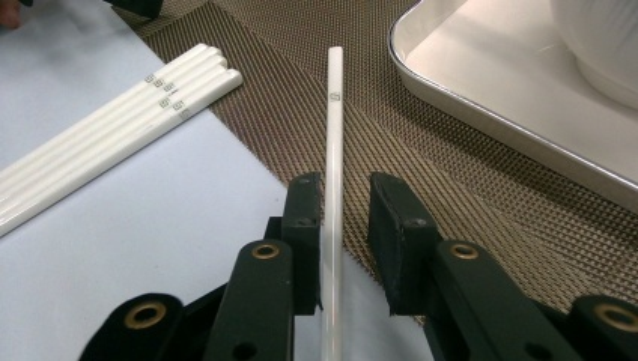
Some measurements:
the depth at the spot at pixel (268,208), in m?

approx. 0.131 m

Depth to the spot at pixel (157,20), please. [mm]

approx. 205 mm

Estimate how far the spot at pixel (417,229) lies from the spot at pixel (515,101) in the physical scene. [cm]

approx. 10.4 cm

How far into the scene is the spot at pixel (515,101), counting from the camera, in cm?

approx. 14.0 cm

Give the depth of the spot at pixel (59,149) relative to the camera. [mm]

approx. 151 mm

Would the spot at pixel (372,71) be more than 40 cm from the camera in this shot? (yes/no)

no

